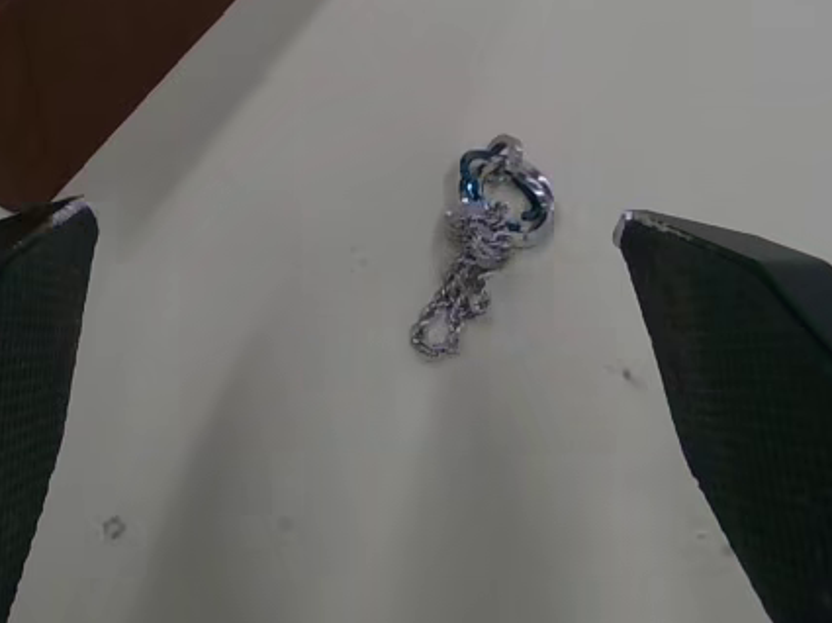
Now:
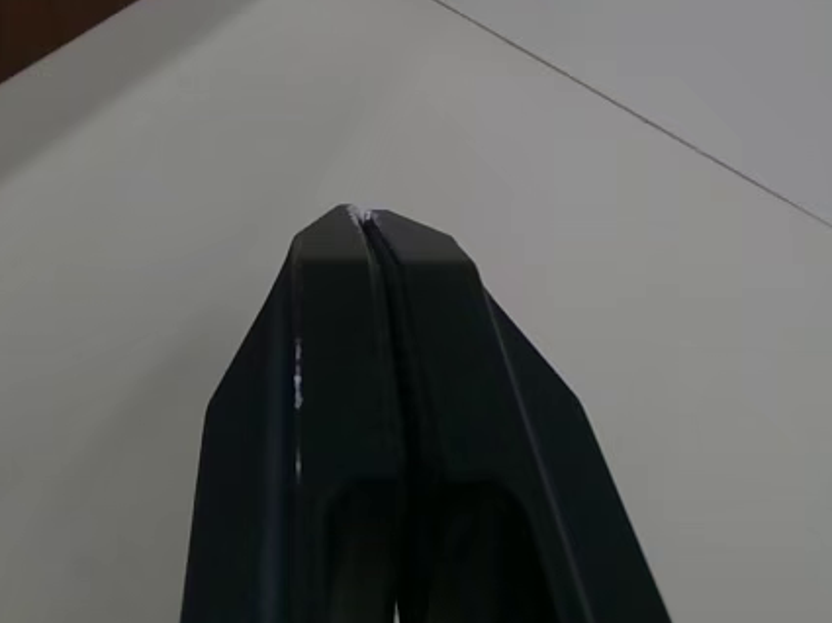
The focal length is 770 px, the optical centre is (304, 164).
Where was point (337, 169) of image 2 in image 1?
[536, 13]
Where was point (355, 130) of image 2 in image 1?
out of view
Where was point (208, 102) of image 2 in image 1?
out of view
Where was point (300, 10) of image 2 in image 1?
out of view
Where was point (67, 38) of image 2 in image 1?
out of view
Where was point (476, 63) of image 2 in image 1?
out of view
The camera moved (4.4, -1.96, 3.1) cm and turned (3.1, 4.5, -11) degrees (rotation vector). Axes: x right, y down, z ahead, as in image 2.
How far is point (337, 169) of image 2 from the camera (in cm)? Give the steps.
Match in image 1: (536, 13)
Lens distortion: small
With the camera's turn undone = (536, 13) rotated by (-3.1, -4.5, 11) degrees = (490, 98)
Disparity in x = 490 - 337 = 153 px
Pixels from centre = 490 - 304 = 186 px
Depth = (focal length × move right - pixels from centre × move ahead) / disparity = (770 × 4.4 - 186 × 3.1) / 153 = (3388 - 576.6) / 153 = 2811.4 / 153 = 18.4 cm
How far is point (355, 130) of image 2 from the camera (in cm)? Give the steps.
Match in image 1: out of view, so can't triangulate
Estimated depth ≈ 19.1 cm
